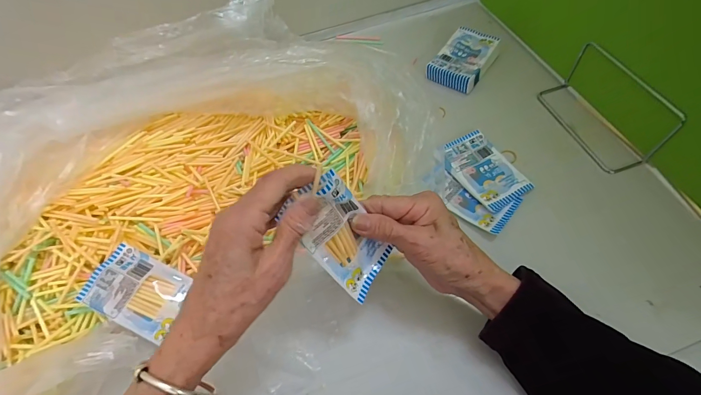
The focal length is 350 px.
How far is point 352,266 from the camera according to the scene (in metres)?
0.289

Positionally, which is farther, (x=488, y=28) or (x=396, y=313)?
(x=488, y=28)

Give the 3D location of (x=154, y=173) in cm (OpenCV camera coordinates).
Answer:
(-23.1, -2.8, 40.7)

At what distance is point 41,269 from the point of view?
1.192ft

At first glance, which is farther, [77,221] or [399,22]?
[399,22]

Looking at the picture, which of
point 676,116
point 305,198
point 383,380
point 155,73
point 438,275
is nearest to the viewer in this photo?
point 305,198

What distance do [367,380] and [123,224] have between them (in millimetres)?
306

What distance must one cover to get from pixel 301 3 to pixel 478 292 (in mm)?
567

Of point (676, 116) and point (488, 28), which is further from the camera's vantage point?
point (488, 28)

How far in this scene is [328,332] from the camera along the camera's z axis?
344 millimetres

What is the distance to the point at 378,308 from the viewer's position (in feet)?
1.140

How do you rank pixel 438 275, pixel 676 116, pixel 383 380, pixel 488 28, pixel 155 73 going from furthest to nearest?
pixel 488 28, pixel 155 73, pixel 676 116, pixel 383 380, pixel 438 275

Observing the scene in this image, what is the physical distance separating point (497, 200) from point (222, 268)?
0.312 metres

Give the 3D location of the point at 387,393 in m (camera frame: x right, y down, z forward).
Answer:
(0.034, 0.179, 0.316)

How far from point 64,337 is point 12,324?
48mm

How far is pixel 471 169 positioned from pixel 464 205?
0.050m

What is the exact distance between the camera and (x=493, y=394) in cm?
30.5

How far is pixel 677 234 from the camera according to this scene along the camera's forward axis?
1.293ft

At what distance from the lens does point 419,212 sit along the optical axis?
282 millimetres

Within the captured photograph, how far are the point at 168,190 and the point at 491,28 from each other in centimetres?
53.3

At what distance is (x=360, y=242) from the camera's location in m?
0.295

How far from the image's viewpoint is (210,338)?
0.664ft

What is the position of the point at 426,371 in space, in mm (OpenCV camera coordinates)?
(70, 161, 319)
